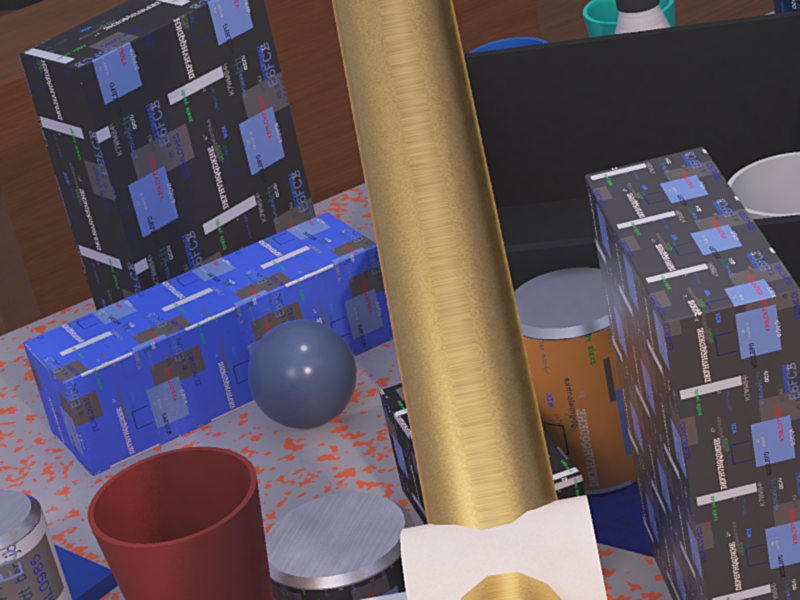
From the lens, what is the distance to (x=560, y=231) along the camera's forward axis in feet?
4.811

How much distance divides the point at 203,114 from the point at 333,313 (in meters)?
0.163

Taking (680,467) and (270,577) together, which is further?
(270,577)

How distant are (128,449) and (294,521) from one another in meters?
0.193

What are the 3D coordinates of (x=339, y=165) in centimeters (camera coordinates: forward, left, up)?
(277.2, 7.9, 17.5)

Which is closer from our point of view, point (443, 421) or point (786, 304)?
point (443, 421)

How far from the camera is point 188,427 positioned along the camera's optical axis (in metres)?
1.331

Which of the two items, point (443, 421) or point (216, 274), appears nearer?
point (443, 421)

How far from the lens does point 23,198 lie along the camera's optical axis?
2.571 meters

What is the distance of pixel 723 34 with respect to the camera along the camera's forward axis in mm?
1429

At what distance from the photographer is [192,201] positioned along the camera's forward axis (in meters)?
1.410

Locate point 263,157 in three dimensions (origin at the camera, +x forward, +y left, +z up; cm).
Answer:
(144.4, 9.3, 9.7)

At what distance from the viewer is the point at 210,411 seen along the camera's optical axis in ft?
4.381

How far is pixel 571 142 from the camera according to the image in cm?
148.4

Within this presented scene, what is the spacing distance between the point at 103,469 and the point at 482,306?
67.1 centimetres

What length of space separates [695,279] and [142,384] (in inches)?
18.93

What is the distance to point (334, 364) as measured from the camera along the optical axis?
1.276 meters
